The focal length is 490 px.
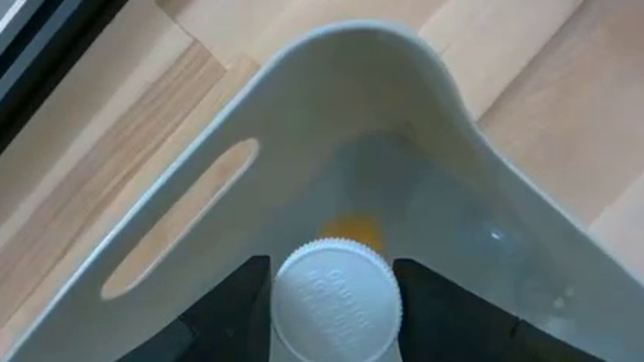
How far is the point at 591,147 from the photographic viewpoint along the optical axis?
6.79 inches

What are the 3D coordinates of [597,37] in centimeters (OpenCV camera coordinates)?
(9.4, -4.9, 17.4)

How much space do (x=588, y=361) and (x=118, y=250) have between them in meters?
0.099

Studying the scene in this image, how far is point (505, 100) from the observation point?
0.177m

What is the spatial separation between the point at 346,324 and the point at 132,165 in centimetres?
13.0

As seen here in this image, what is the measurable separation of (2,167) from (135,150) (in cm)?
6.4

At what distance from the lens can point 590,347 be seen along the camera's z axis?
0.551 ft

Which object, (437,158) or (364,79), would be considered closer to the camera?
(364,79)

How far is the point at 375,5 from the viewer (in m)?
0.184

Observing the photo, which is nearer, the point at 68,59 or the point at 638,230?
the point at 638,230

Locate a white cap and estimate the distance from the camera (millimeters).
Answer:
[340, 312], 100 millimeters

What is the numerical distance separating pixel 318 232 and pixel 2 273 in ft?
0.459

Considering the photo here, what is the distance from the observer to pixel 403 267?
10.1 centimetres

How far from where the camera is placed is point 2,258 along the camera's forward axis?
0.660 ft

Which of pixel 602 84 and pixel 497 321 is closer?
pixel 497 321

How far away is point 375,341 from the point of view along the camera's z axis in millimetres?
99

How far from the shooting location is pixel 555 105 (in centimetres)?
17.5

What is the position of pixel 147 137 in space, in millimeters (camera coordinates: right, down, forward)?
(-70, -18, 194)
